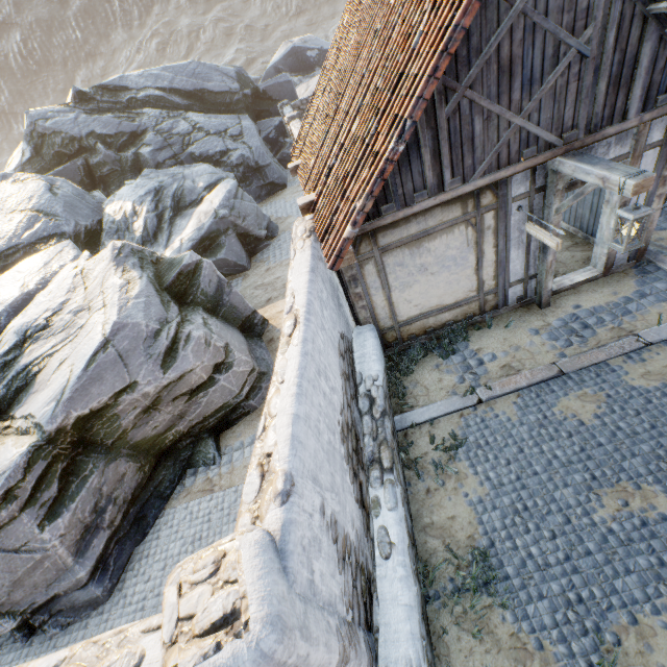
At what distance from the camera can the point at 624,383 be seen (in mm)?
5242

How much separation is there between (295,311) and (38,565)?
551 centimetres

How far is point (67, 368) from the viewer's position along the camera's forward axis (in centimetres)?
581

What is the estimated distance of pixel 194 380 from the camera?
6.09 m

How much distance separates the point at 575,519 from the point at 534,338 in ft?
10.5

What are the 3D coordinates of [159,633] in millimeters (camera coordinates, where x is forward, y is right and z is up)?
(2086, -1085, -1874)

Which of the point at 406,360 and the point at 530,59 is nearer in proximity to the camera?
the point at 530,59

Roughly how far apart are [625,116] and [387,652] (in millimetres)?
7274

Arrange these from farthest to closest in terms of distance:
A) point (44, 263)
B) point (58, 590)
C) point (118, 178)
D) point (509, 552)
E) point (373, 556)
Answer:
point (118, 178) > point (44, 263) > point (58, 590) > point (509, 552) > point (373, 556)

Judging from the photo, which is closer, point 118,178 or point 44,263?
point 44,263

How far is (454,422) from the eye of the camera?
567cm

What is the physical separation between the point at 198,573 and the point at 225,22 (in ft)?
250

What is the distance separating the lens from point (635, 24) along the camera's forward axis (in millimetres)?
4059

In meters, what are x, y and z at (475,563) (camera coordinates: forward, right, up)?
(4.25, 1.81, -2.93)

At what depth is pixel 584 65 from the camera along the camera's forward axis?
167 inches

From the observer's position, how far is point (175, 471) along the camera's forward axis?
21.8 ft

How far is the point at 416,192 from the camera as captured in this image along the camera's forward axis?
489 centimetres

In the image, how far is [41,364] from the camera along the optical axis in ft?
20.7

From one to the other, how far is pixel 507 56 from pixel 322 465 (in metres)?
5.20

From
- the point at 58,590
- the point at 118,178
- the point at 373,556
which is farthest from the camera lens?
the point at 118,178

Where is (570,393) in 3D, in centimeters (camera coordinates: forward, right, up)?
(539, 384, -97)

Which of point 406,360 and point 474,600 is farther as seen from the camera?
point 406,360

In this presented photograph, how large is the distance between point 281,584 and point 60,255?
1147 centimetres
